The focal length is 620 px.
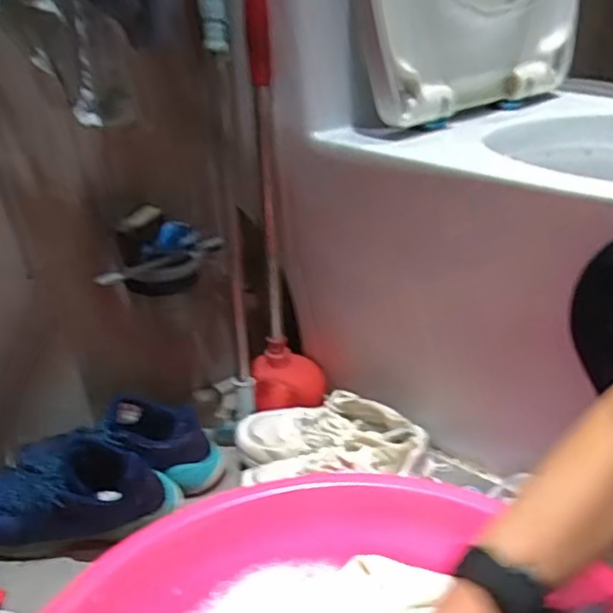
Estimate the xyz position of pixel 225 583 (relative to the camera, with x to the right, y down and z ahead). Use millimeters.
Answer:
(-77, 268, 559)

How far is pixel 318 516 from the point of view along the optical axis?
1.908 ft

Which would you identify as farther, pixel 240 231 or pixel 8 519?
pixel 240 231

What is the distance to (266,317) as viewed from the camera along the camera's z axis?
1018mm

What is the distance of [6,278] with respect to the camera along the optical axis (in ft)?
2.630

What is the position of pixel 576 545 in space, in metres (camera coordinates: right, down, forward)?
(0.161, 0.142, 0.338)

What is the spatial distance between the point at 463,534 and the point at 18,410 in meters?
0.607

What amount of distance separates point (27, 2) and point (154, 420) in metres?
0.454

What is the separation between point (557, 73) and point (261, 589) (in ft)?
2.504

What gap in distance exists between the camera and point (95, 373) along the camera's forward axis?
902mm

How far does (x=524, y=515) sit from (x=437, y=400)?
53.8cm

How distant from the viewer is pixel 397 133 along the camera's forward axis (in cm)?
77.1

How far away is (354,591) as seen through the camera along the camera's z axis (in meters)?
0.522

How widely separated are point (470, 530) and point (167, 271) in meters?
0.495

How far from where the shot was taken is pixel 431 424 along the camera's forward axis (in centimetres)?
87.6

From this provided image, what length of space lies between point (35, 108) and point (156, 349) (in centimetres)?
37.1

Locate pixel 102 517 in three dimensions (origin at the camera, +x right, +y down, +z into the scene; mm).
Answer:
(-241, 256, 719)

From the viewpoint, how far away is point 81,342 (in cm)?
88.6

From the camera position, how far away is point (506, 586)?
0.336m
